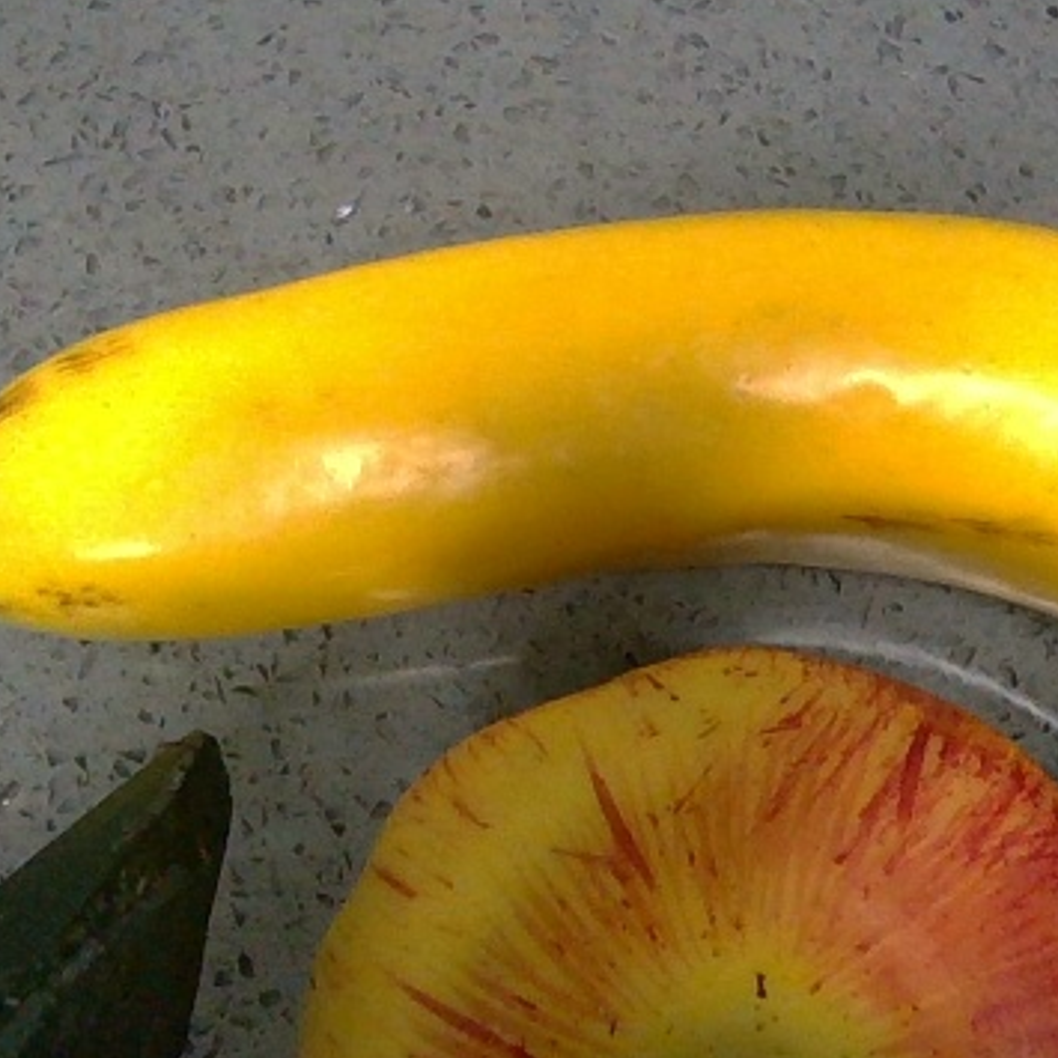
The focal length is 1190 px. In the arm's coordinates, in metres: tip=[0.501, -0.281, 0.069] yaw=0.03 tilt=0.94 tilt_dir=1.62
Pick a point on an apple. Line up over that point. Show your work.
Apple: pixel (764, 967)
Where the gripper would land: (701, 753)
Offset right in the picture ≈ 0.001 m
Offset up in the picture ≈ -0.018 m
Picture right, in the arm's axes = (cos(yaw), sin(yaw)) = (cos(0.03), sin(0.03)) = (1.000, 0.030)
Picture up, in the arm's axes = (-sin(yaw), cos(yaw)) = (-0.030, 1.000)
Move = offset right × picture right + offset up × picture up = 0.001 × (1.000, 0.030) + (-0.018) × (-0.030, 1.000) = (0.002, -0.018) m
New position = tip + move = (0.501, -0.281) + (0.002, -0.018) = (0.503, -0.299) m
Length of the move = √(0.002² + (-0.018)²) = 0.018 m
Lined up before moving (within 0.02 m)? 0.018 < 0.02, so yes
